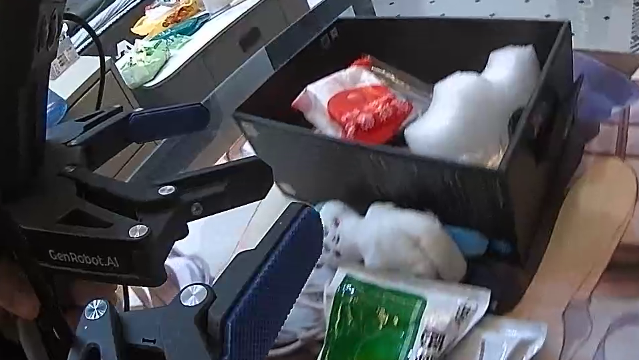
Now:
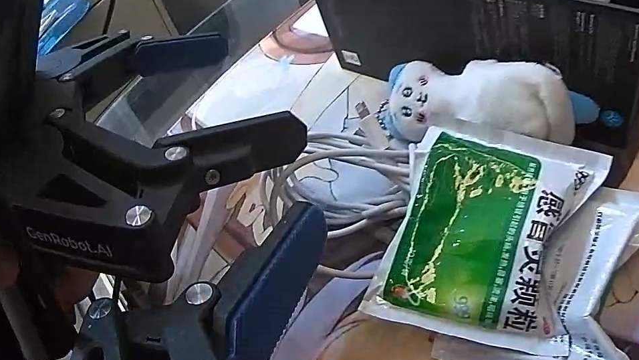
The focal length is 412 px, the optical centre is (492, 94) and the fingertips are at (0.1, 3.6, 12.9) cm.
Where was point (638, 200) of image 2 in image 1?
[520, 327]
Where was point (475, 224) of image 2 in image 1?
[374, 352]
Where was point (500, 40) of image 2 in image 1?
[391, 187]
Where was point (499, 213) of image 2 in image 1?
[392, 344]
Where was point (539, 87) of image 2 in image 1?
[420, 238]
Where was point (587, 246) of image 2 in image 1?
out of view
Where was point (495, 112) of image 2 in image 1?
[388, 257]
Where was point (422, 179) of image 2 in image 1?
[331, 316]
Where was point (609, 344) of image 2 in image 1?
out of view
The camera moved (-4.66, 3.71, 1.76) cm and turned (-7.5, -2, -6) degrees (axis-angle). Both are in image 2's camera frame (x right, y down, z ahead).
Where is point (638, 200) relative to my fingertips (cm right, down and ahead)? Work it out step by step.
Match in image 1: (520, 327)
Lens distortion: too large to triangulate
Estimated depth: about 14.2 cm
Right of the camera: about 5.4 cm
Down from the camera: about 3.9 cm
Offset = (right, down, depth) - fingertips = (5.4, 3.9, 14.2) - (0.1, 3.6, 12.9) = (5.3, 0.3, 1.3) cm
Would closing now pinch that exact spot? no
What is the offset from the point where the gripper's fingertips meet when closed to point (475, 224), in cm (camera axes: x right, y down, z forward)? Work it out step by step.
Match in image 1: (374, 352)
Lens distortion: too large to triangulate
Estimated depth: about 13.3 cm
Right of the camera = (x - centre x) * depth / focal length = (475 - 492) * 13.3 / 412 = -0.5 cm
Down from the camera = (y - centre y) * depth / focal length = (224 - 94) * 13.3 / 412 = 4.2 cm
Offset = (right, down, depth) - fingertips = (-0.5, 4.2, 13.3) - (0.1, 3.6, 12.9) = (-0.6, 0.6, 0.4) cm
Would closing now pinch that exact spot? yes
